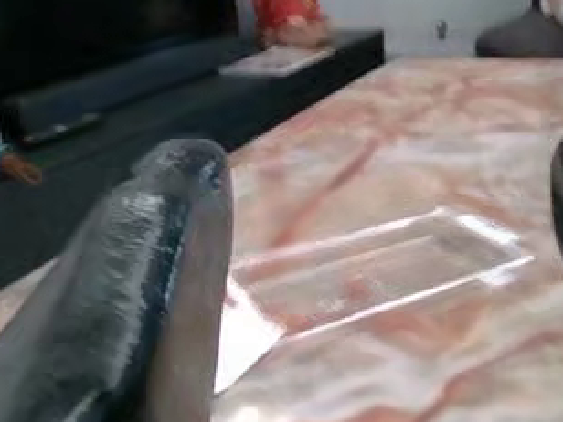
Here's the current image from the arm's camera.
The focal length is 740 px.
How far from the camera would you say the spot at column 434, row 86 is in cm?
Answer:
97.2
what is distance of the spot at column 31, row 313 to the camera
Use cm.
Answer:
6.3
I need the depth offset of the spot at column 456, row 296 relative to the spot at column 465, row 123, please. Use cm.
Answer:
-34.6
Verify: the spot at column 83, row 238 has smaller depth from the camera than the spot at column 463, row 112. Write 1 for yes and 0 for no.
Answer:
1
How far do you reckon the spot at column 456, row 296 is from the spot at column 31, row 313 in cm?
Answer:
43.2
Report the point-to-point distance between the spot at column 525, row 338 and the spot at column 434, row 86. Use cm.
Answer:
60.3
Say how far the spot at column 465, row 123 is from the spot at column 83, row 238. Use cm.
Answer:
78.6
